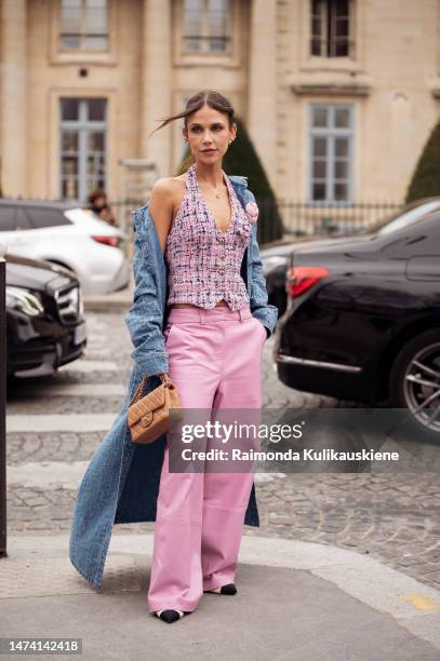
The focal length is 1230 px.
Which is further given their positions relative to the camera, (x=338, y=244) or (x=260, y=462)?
(x=338, y=244)

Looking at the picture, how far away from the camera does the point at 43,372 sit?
9.55 meters

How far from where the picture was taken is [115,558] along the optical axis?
4.98 m

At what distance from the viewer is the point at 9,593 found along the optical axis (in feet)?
14.7

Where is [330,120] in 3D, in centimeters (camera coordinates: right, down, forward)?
(302, -576, 3369)

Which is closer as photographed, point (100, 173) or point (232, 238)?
point (232, 238)

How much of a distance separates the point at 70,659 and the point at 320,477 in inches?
136

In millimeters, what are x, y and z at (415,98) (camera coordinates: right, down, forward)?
(5361, -6353, 33688)

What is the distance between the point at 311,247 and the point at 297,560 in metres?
3.98

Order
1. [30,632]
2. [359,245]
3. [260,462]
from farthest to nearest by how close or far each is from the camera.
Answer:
[359,245] > [260,462] > [30,632]

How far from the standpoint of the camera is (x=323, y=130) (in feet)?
111

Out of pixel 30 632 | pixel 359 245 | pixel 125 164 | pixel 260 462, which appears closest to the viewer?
pixel 30 632

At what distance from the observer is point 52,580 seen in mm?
4652

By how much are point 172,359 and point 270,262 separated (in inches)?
353

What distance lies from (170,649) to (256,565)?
109 cm

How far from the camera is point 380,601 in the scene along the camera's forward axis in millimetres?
4508

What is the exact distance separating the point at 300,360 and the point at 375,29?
27147mm

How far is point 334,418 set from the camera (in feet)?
21.0

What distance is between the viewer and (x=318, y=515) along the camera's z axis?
6141 mm

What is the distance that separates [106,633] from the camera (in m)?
4.05

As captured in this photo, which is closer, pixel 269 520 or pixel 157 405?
pixel 157 405

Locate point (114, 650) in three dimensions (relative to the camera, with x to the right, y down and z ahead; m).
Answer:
(-0.34, 1.01, 3.89)

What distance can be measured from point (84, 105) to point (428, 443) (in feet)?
89.5
